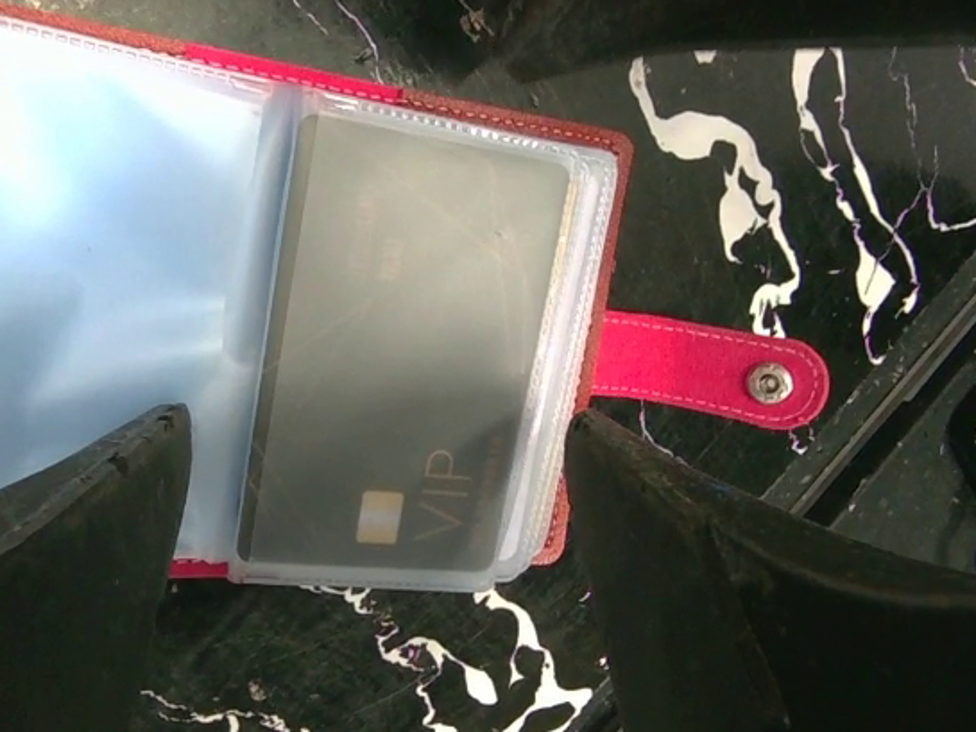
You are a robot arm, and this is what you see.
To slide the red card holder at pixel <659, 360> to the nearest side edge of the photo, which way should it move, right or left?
Right
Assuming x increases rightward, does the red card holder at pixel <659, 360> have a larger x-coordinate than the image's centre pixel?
Yes
